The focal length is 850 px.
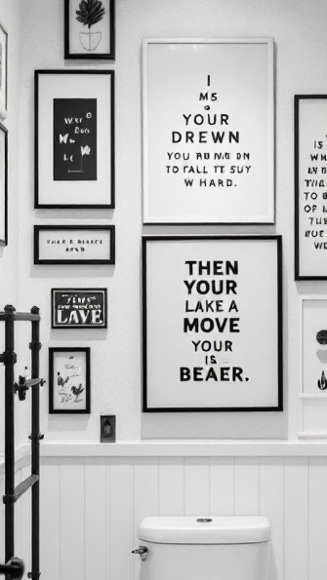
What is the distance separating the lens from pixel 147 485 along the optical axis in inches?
102

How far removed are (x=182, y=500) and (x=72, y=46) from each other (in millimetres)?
1434

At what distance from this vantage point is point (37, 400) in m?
2.22

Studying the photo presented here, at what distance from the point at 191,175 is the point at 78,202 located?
0.36 metres

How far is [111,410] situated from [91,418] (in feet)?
0.22

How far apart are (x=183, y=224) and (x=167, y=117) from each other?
336 millimetres

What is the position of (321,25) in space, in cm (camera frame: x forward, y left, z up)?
(264, -49, 81)

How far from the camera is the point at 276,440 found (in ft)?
8.52

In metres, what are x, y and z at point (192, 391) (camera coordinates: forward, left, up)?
(2.61, -0.09, -0.31)

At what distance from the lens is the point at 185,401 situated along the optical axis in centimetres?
261

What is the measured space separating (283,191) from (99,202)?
22.5 inches

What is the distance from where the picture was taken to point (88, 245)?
265 cm

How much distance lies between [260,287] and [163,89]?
26.7 inches

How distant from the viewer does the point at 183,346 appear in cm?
262

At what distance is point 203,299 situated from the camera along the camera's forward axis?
2629 mm

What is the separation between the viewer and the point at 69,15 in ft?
8.73

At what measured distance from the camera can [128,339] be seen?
8.64 feet

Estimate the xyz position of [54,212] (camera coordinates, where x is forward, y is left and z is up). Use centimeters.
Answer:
(266, 34, 24)
